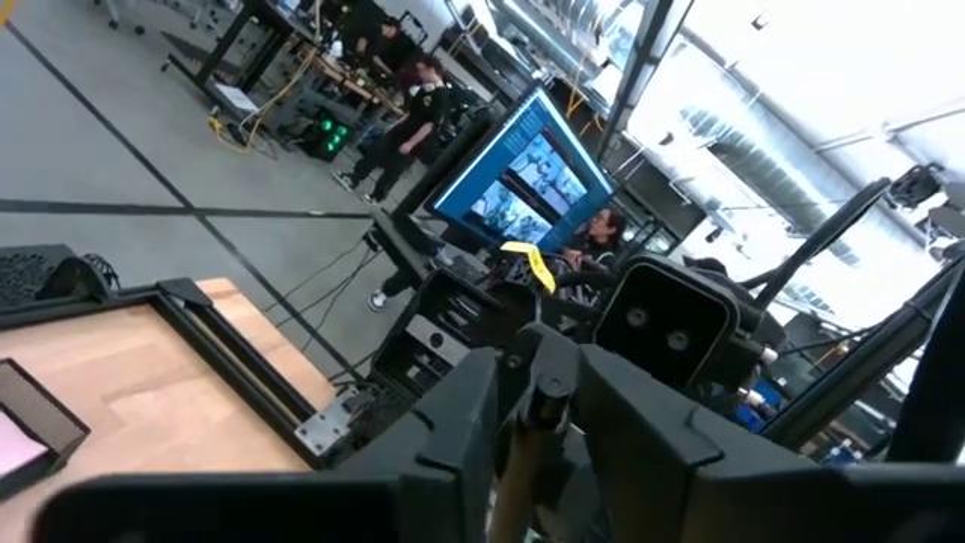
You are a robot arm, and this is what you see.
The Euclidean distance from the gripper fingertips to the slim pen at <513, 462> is 2.4 centimetres.
